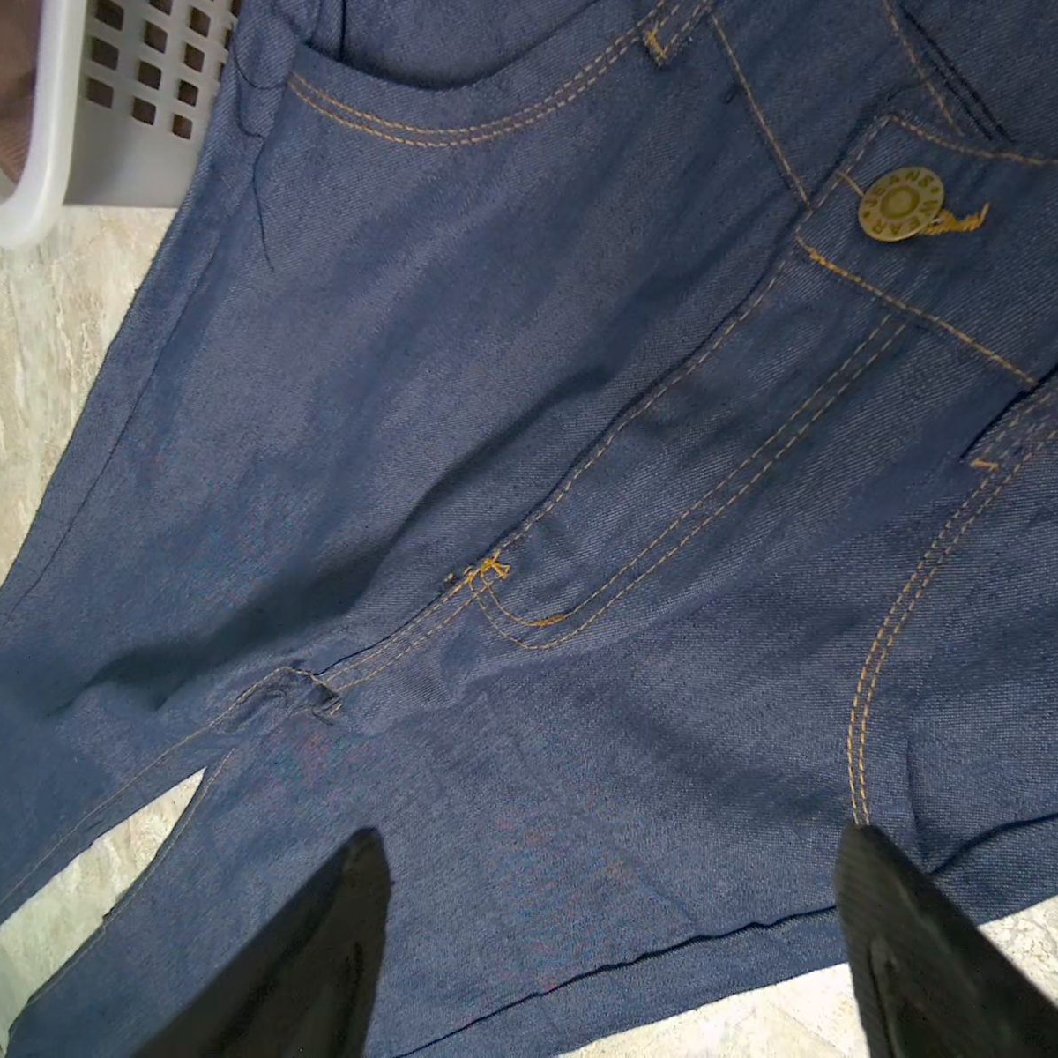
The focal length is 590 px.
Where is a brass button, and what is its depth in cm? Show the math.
Pixel: (901, 204)
Opposite edges: (886, 173), (916, 234)
Size in pixels = sqrt((916 - 886)**2 + (234 - 173)**2) = 68 px
True size ~ 1.9 cm
Depth = focal length * true size / size in pixels = 590 * 1.9 / 68 = 16.5 cm
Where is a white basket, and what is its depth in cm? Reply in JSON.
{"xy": [131, 56], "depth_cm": 18.9}
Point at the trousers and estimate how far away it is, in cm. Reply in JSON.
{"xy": [607, 526], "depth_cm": 20.0}
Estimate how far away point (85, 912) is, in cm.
42.9
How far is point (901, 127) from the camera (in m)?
0.17
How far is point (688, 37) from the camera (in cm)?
19.1
